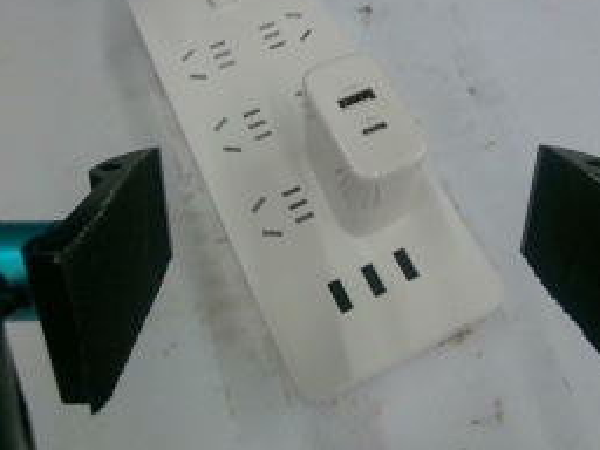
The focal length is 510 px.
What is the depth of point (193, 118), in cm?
22.3
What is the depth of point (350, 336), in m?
0.18
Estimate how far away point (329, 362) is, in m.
0.18
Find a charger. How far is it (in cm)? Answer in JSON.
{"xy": [362, 144], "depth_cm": 16.0}
